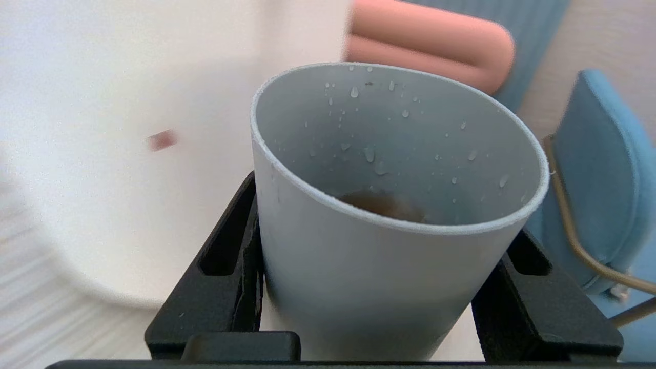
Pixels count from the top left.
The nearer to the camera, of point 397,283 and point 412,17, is point 397,283.
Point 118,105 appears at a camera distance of 13.8 cm.
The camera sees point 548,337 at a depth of 6.5 cm.
